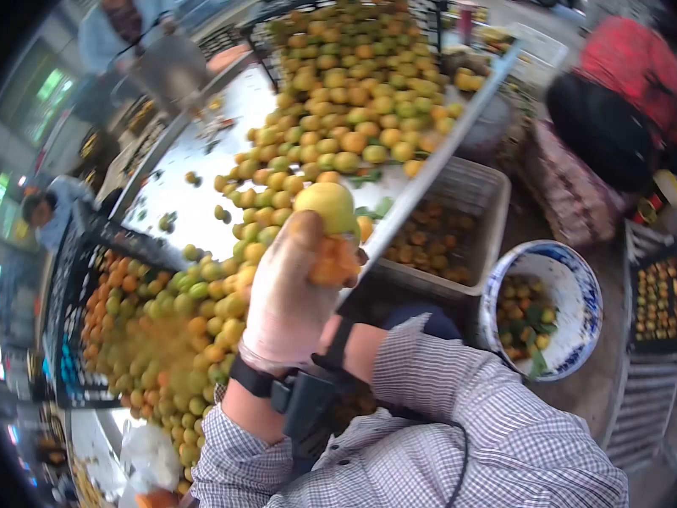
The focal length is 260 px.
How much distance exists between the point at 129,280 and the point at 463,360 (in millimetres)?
750

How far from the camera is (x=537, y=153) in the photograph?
0.596 meters

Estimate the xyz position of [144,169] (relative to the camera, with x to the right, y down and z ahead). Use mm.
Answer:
(-810, -351, 818)

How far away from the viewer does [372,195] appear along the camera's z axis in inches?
21.26

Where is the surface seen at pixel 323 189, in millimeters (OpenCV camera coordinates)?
(-12, -49, 192)

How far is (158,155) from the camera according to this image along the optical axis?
32.28 inches

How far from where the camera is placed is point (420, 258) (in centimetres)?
81.2

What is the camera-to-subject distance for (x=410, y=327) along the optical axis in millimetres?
298

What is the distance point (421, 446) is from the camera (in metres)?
0.215

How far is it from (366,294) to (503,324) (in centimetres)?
43.1

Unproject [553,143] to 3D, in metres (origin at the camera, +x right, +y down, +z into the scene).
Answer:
(0.638, -0.347, 0.530)

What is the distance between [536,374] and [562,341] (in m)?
0.220

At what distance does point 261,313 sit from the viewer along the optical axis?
7.83 inches

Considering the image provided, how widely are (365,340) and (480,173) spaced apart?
1.903ft

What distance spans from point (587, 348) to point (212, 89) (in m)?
1.484

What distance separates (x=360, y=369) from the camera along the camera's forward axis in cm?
31.3

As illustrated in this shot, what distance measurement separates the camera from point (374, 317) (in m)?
0.760

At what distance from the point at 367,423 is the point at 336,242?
35.6cm
